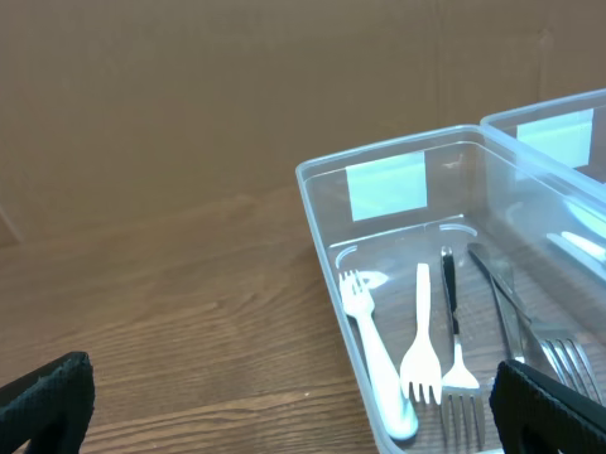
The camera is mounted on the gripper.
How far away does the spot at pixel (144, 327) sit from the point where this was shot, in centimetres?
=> 39.0
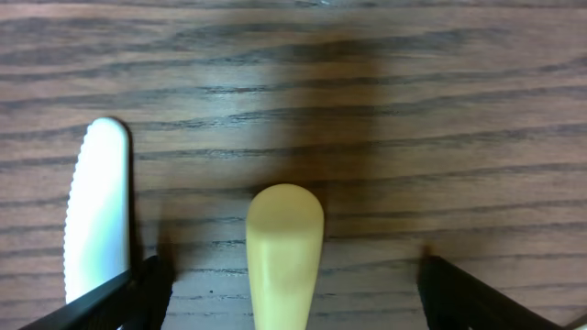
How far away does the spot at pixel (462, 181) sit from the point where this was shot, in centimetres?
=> 8.8
